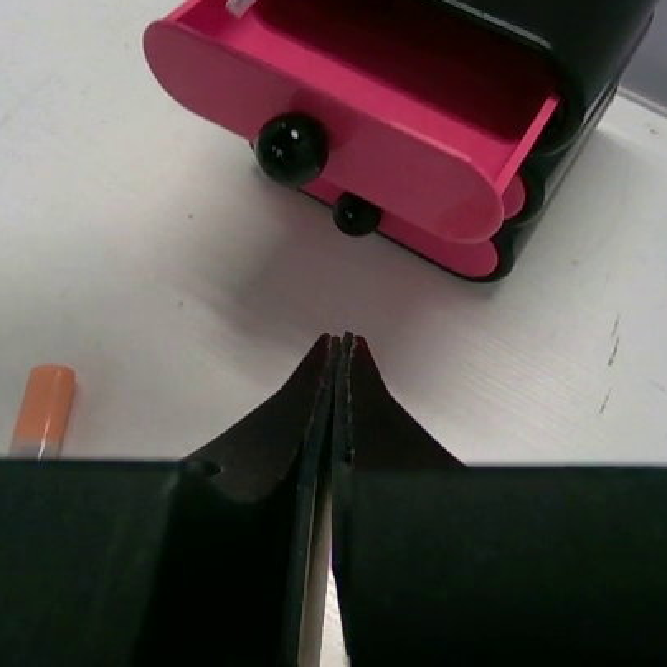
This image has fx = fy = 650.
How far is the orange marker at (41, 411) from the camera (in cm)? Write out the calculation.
Real span: about 2.3 cm
Edges: (21, 406), (66, 418)
Span in pixels = sqrt((66 - 21)^2 + (418 - 406)^2) = 47 px
Distance = focal length * real span / span in pixels = 650 * 2.3 / 47 = 31.8 cm
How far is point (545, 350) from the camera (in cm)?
40.0
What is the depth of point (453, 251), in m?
0.399
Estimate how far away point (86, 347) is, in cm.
37.7
